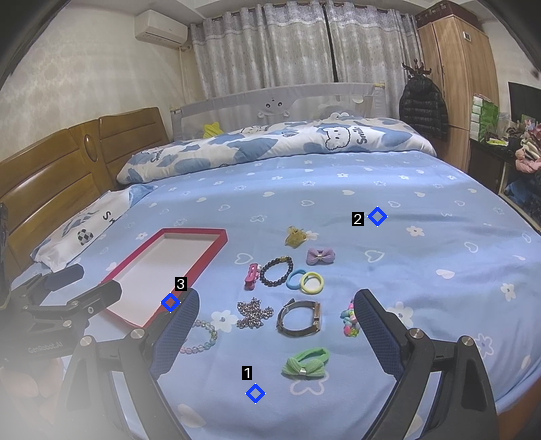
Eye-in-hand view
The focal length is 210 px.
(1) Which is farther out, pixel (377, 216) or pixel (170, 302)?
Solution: pixel (377, 216)
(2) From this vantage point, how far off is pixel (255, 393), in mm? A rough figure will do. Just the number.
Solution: 174
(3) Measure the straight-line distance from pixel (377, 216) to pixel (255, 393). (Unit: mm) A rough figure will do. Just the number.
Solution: 445
